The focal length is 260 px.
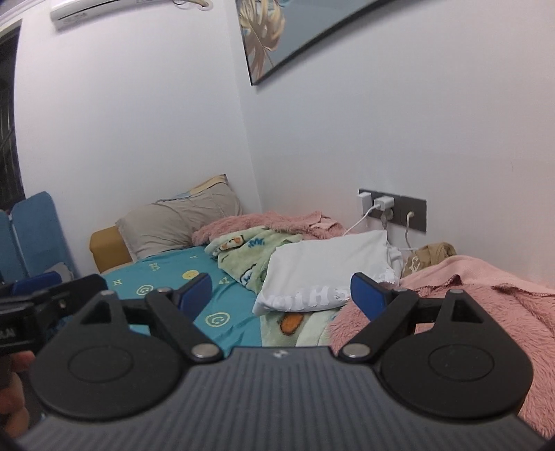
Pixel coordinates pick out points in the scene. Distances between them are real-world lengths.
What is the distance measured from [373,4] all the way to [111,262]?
5.172ft

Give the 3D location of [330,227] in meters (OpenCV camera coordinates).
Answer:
(0.134, 0.032, 0.716)

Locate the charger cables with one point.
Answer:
(361, 219)

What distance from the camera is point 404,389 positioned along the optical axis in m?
0.04

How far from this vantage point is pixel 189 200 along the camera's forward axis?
1.33 meters

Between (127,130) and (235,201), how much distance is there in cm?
77.5

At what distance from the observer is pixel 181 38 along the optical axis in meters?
1.23

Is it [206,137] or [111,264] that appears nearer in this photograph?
[111,264]

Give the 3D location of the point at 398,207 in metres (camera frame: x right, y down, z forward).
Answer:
(0.318, -0.022, 0.658)

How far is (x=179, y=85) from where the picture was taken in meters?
1.30

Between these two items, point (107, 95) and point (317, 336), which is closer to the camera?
point (317, 336)

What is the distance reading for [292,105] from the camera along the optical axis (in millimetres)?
997

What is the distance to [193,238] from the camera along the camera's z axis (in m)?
1.26

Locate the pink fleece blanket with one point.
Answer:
(509,317)

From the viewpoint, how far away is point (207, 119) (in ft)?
4.68

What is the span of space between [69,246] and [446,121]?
186.3 cm

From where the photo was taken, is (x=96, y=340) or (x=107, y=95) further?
(x=107, y=95)

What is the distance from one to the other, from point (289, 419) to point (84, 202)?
1.64 m

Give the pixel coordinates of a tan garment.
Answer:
(430, 257)

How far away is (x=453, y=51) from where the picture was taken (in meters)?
0.37
